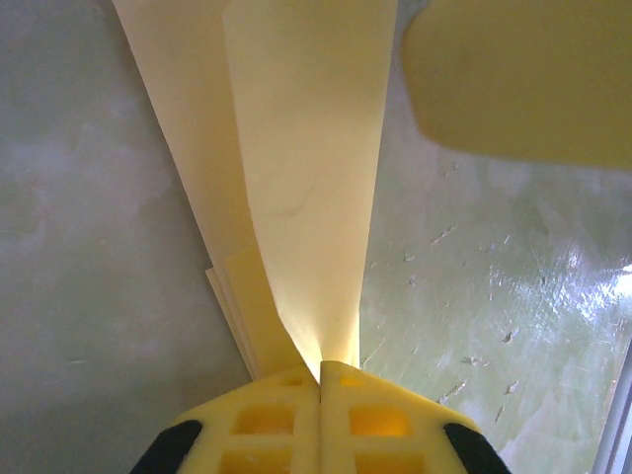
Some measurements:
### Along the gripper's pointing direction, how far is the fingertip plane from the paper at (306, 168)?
1.0 inches

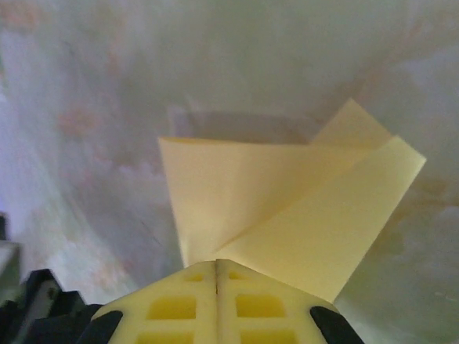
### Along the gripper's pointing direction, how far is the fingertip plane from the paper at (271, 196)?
0.6 inches

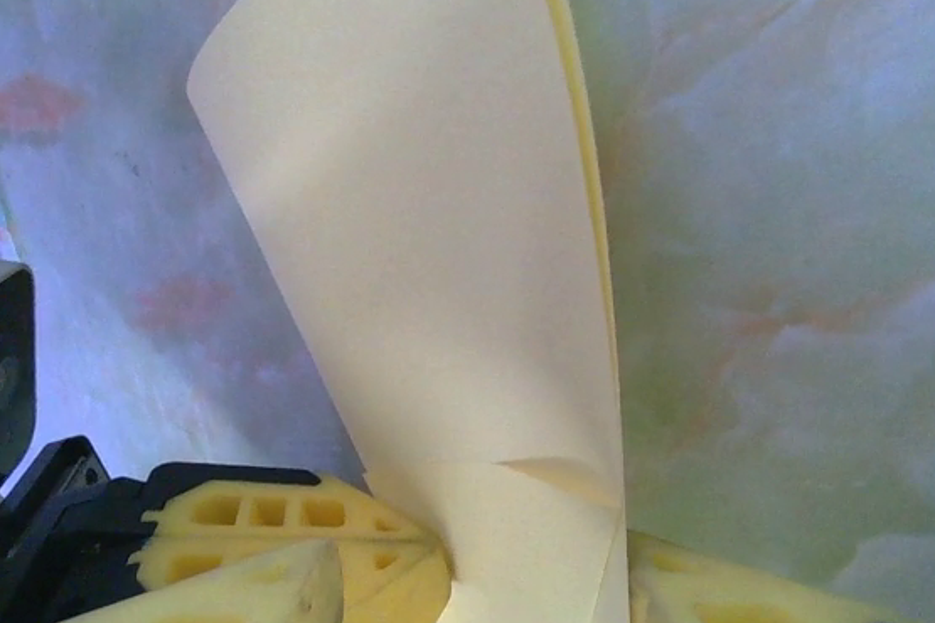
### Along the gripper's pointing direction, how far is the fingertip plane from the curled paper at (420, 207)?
1.8 inches

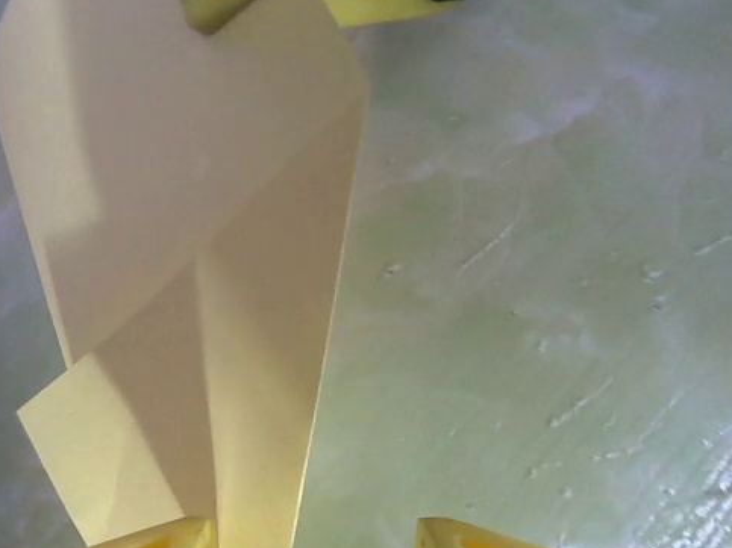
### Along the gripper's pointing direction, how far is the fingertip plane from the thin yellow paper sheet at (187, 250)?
2.3 inches

